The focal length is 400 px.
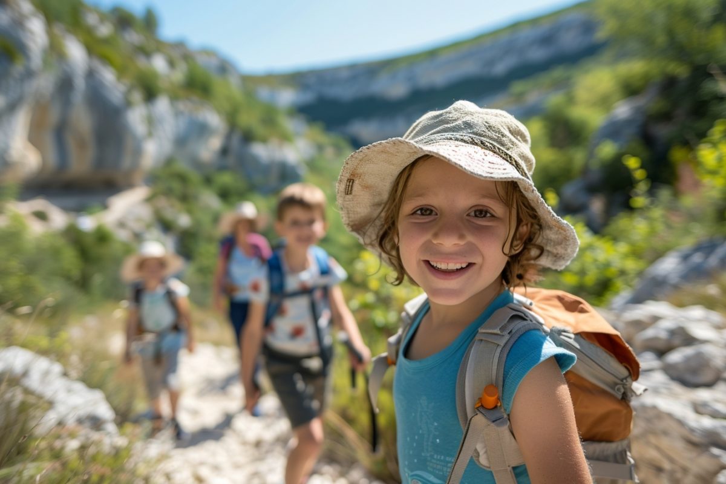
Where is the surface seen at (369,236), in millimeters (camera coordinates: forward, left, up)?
(1170, -21, 15)

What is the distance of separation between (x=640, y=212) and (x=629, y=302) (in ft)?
10.1

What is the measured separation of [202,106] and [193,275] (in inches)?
818

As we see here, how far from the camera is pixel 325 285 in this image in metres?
2.22

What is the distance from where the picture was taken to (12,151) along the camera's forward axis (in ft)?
60.4

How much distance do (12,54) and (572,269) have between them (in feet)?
79.2

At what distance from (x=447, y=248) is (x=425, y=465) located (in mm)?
499

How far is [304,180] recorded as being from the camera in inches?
1983

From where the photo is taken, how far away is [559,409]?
674 millimetres

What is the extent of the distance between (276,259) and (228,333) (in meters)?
5.54

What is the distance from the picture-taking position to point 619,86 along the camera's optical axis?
1539 cm

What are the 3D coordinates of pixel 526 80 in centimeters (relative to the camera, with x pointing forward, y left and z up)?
(6838, -2819, 2798)

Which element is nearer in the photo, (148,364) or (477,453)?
(477,453)

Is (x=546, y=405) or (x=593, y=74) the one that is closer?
(x=546, y=405)

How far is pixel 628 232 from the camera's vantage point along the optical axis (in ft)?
16.6

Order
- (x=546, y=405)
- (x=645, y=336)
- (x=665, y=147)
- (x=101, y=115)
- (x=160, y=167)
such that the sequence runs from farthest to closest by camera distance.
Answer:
(x=160, y=167) > (x=101, y=115) > (x=665, y=147) > (x=645, y=336) > (x=546, y=405)

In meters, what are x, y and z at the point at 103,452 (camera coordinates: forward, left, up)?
(1.42, 0.93, -0.76)

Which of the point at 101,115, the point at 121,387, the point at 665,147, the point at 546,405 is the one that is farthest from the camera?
the point at 101,115

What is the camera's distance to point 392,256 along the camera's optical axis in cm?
115

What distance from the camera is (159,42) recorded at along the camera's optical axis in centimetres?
4459

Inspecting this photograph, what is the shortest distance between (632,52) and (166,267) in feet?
53.1

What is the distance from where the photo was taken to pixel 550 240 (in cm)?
96

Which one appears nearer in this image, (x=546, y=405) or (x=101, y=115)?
(x=546, y=405)
